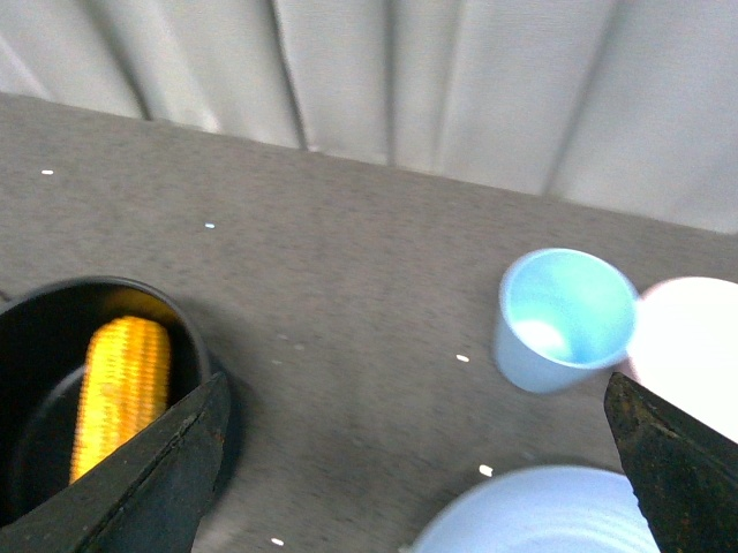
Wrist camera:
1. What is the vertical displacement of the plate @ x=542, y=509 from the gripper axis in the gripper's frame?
17.4 centimeters down
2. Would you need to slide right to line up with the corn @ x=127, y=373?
no
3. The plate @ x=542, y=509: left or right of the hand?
right
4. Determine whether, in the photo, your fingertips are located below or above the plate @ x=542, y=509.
above
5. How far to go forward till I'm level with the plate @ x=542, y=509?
about 8.5 centimeters
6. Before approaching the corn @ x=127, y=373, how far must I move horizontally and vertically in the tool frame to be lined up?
16.2 centimeters left, 12.6 centimeters down
